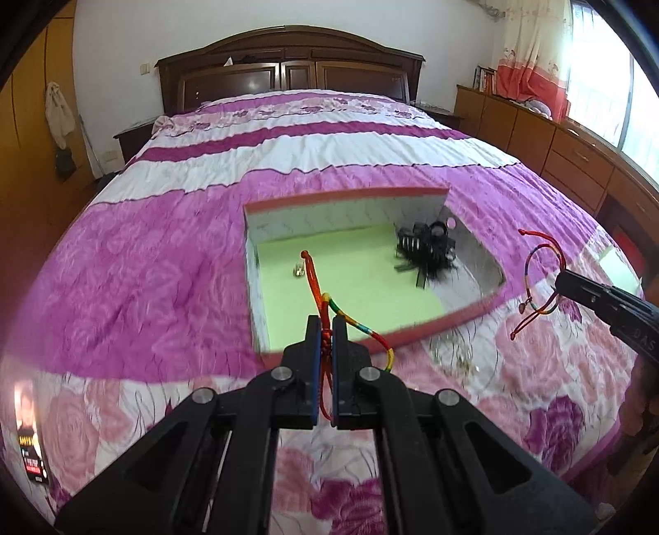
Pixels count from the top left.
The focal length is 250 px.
How long would a straight line from the black hair clip located at (428, 251) to the box located at (416, 334) be? Round it. Write numbers in words. Answer: twelve centimetres
Point (152, 318) is how far from the camera? Round it. Write numbers in words. Answer: twenty-four centimetres
Which object lies further away from the lens, the black hair clip located at (428, 251) or the box located at (416, 334)? Answer: the black hair clip
